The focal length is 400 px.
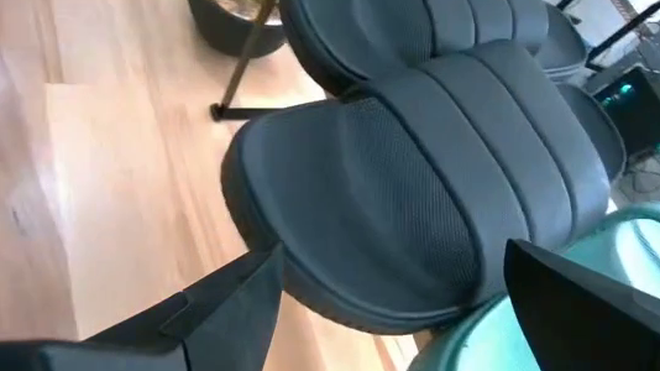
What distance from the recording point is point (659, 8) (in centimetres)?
238.4

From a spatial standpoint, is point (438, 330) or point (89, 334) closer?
point (438, 330)

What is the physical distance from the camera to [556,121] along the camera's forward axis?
0.476 ft

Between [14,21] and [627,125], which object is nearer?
[14,21]

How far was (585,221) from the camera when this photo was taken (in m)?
0.146

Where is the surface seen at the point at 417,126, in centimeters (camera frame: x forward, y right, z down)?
(13.7, 3.0, -2.0)

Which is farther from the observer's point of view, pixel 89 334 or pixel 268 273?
pixel 89 334

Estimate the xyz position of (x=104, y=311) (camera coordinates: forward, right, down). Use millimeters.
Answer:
(239, -129, 72)

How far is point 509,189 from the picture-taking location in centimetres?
13.4

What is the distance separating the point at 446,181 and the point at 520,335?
0.059 m

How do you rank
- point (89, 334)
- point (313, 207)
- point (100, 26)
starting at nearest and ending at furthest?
point (313, 207)
point (89, 334)
point (100, 26)

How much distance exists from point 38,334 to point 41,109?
144mm

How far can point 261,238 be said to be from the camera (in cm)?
12.3

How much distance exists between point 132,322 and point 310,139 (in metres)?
0.088

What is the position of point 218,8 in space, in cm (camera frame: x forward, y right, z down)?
(31.6, -8.6, -13.7)

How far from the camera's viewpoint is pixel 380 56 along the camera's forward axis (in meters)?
0.171

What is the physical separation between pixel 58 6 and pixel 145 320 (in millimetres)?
342

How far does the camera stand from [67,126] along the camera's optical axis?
0.913ft

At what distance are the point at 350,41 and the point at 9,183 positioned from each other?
0.221 m

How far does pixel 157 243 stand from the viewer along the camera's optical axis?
10.56 inches

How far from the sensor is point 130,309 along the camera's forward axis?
24.5 cm

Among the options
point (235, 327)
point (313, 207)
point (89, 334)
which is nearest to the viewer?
point (235, 327)

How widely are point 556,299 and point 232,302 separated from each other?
0.212ft
